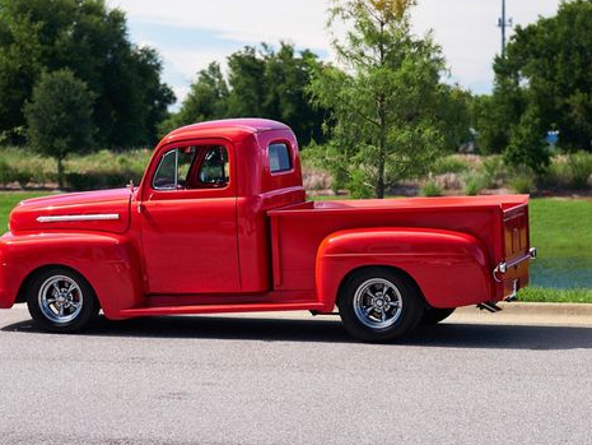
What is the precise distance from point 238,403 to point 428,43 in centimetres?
1901

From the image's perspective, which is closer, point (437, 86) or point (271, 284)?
point (271, 284)

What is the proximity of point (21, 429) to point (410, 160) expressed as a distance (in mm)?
18545

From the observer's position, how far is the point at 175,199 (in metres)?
11.4

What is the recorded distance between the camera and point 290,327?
12049 mm

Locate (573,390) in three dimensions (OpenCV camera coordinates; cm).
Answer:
(194, 118, 858)

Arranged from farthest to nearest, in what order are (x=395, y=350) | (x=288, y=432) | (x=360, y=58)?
(x=360, y=58) → (x=395, y=350) → (x=288, y=432)

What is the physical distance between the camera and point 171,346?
10838mm

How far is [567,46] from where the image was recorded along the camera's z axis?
217 feet

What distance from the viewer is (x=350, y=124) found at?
25.4 m

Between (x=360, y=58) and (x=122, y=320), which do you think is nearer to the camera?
(x=122, y=320)

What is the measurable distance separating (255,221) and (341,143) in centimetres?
1515

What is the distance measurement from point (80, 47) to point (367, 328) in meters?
57.8

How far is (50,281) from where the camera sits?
11777 mm

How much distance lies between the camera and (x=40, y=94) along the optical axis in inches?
2038

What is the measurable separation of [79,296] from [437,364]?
12.5 feet

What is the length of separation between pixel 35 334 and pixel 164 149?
2173mm

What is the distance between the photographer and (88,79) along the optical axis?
220ft

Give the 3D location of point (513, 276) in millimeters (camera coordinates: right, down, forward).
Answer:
(1957, 481, 11015)

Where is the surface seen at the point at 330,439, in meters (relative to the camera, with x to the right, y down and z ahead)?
(0.21, 1.30, 7.30)

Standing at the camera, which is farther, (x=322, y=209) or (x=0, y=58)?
(x=0, y=58)

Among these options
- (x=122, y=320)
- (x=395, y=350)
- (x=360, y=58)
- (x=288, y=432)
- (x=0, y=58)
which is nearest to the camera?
(x=288, y=432)

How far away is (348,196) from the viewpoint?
3732 cm
